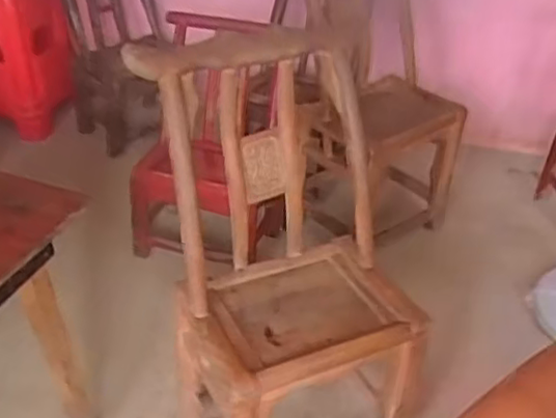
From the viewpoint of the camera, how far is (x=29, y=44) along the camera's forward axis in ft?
7.43

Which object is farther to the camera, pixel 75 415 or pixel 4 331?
pixel 4 331

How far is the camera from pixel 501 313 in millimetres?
2030

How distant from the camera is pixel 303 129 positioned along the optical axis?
2.01m

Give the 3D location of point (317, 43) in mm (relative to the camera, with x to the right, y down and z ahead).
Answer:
(74, -309, 1320)

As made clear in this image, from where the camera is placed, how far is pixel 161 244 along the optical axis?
205.6 cm

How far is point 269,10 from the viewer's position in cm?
214.4

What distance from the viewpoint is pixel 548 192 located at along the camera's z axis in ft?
7.89

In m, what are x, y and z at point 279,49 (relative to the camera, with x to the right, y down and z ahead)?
(0.003, -0.286, 1.268)

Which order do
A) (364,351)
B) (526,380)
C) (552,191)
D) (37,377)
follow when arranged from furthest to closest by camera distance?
(552,191)
(37,377)
(364,351)
(526,380)

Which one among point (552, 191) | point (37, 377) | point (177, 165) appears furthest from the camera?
point (552, 191)

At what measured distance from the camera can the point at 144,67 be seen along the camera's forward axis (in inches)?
44.38

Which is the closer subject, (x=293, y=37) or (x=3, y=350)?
(x=293, y=37)

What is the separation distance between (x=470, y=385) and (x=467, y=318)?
239mm

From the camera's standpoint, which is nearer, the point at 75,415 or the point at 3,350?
the point at 75,415

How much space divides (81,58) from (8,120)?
1.117ft

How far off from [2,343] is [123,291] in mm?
348

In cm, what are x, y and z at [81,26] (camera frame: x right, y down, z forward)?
(-64.1, -59.4, 230.4)

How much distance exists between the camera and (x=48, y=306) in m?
1.29

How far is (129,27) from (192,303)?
4.753 ft

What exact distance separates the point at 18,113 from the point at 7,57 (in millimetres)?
210

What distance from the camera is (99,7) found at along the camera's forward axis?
2314mm

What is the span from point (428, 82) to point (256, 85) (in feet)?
2.10
